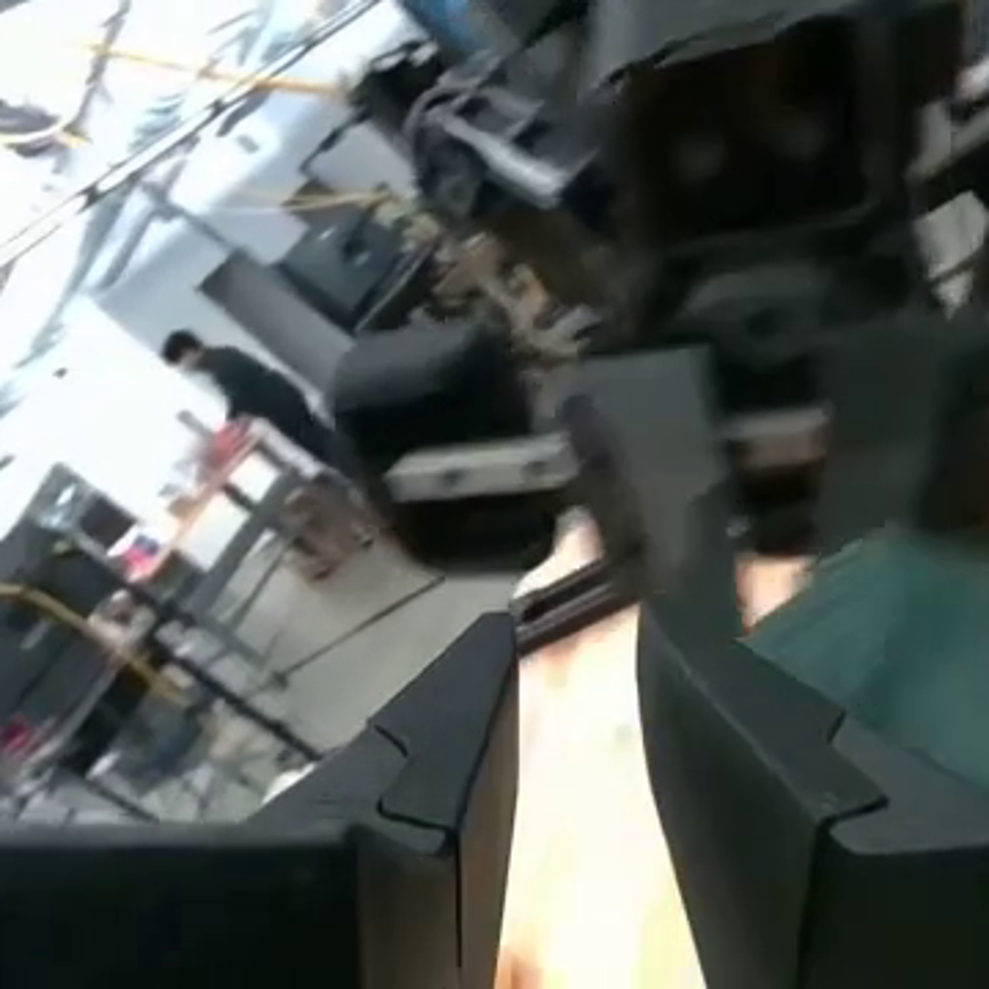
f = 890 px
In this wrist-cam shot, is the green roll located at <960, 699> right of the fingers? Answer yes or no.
Yes.
